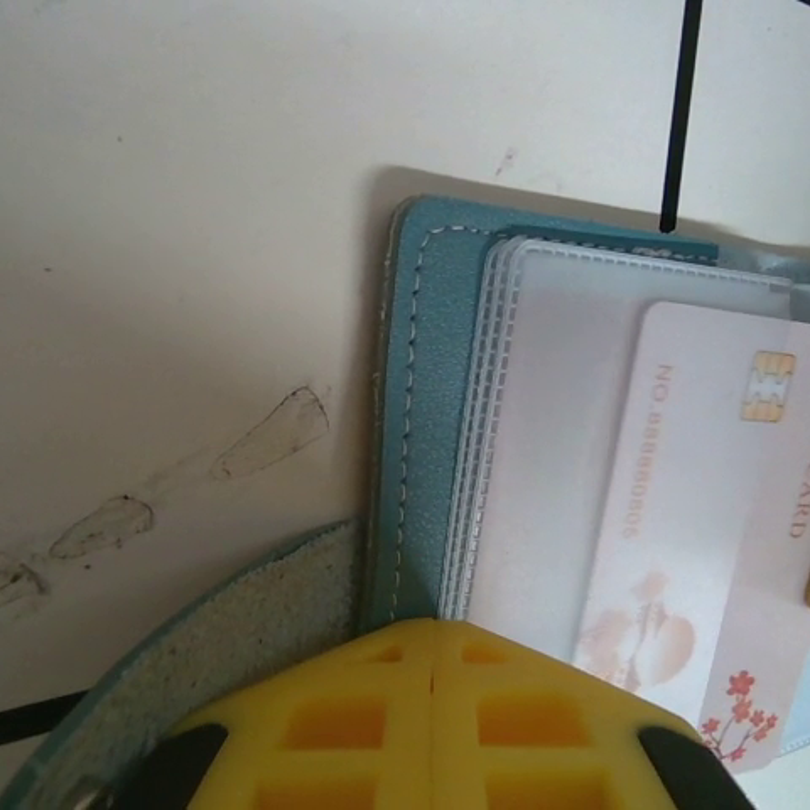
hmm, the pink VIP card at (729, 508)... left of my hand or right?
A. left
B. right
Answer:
B. right
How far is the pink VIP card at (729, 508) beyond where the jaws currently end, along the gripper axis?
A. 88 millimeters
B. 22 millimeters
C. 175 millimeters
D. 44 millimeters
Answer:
B. 22 millimeters
